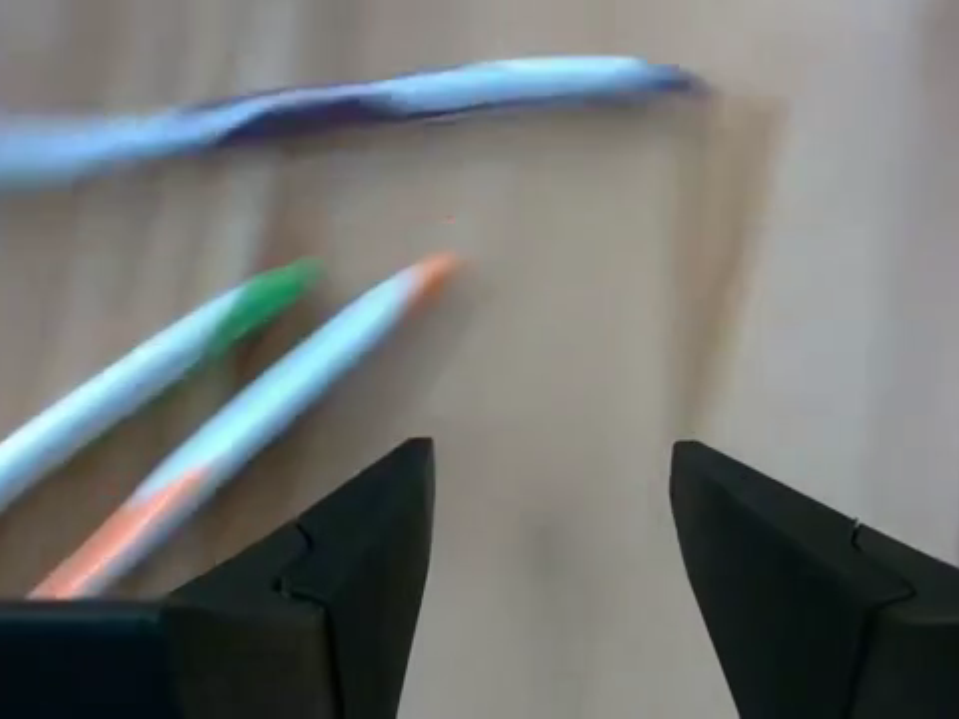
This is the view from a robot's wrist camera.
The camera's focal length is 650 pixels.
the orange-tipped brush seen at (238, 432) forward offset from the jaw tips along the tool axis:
0.8 inches
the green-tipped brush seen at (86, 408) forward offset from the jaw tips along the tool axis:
0.4 inches
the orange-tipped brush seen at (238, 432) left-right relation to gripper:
left
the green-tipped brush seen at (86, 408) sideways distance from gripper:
left: 3.3 inches
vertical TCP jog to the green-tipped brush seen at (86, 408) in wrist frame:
up: 0.3 inches
